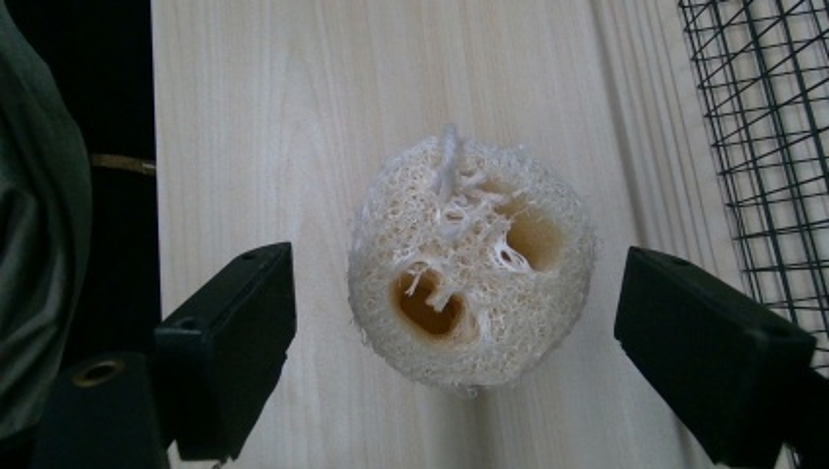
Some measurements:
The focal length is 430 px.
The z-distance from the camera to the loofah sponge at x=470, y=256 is 10 centimetres.
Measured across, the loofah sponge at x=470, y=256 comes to 6 centimetres.
